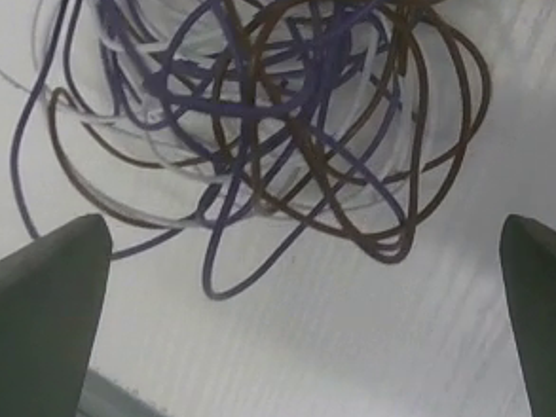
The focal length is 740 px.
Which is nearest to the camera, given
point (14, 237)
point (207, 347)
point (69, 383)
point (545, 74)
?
point (69, 383)

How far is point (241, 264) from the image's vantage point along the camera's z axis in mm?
221

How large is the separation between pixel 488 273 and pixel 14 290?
0.401 ft

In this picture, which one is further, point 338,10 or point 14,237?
point 14,237

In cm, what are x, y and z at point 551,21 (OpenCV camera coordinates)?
(6.4, -4.4, 16.8)

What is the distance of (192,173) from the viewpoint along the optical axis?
0.22 meters

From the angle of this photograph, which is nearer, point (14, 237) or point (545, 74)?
point (545, 74)

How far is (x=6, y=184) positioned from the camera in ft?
0.84

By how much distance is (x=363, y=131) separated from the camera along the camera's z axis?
19.5 cm

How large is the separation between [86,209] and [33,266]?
0.13 metres

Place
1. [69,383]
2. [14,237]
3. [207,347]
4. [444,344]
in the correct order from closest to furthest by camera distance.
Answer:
[69,383]
[444,344]
[207,347]
[14,237]

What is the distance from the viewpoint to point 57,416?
126 mm

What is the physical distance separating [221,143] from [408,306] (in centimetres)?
6.8

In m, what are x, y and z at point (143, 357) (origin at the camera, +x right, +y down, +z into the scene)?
(-0.044, 0.048, 0.247)

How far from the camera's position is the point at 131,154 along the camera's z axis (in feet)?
0.76

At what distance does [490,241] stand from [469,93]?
0.04 m

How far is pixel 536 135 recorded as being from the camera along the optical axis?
6.89 inches

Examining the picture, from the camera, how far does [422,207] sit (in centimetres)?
19.3

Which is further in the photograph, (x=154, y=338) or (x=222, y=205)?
(x=154, y=338)

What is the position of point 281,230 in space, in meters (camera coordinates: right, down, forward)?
(0.001, 0.006, 0.212)

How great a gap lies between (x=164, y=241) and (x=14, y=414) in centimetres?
12.6

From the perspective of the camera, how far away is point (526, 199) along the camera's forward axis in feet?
0.59

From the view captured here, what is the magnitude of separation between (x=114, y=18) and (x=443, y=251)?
11.1cm
